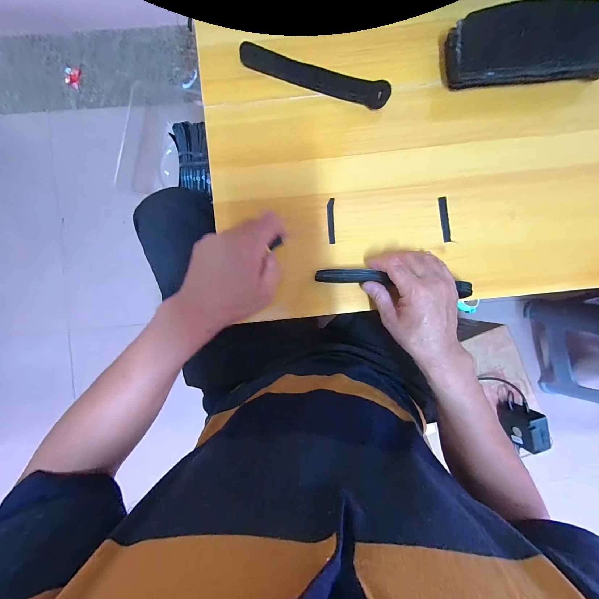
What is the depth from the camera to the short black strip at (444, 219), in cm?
36.7
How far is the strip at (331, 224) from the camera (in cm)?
36.6
